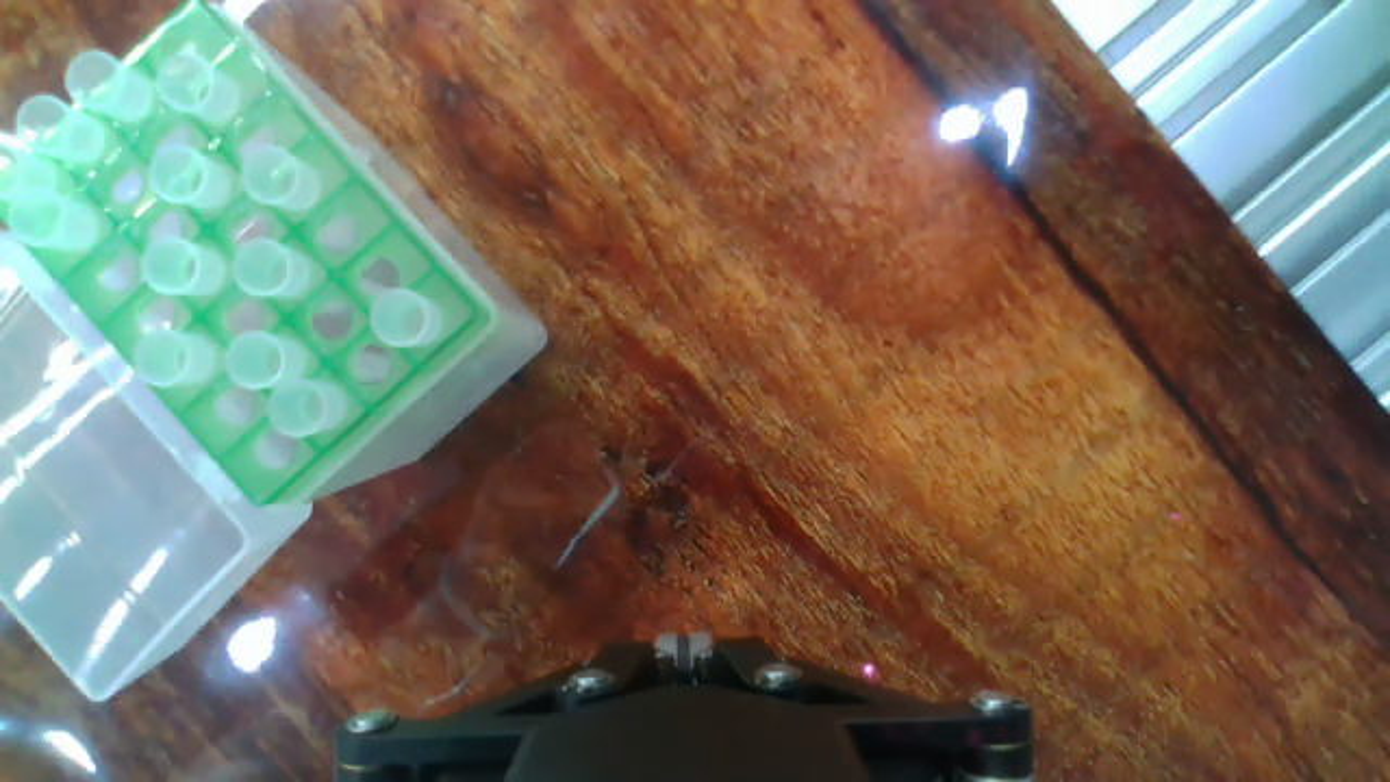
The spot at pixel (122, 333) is 13.6 cm above the work surface.
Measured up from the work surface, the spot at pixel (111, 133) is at 13.8 cm.
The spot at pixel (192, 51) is 13.2 cm above the work surface.
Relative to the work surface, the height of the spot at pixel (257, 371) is 14.4 cm.
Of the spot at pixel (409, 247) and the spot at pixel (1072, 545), the spot at pixel (409, 247) is higher.
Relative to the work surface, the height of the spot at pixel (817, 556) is 0.0 cm.
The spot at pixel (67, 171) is 13.9 cm above the work surface.
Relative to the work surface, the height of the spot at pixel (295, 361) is 13.8 cm.
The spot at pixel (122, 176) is 13.6 cm above the work surface.
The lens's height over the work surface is 39.8 cm.
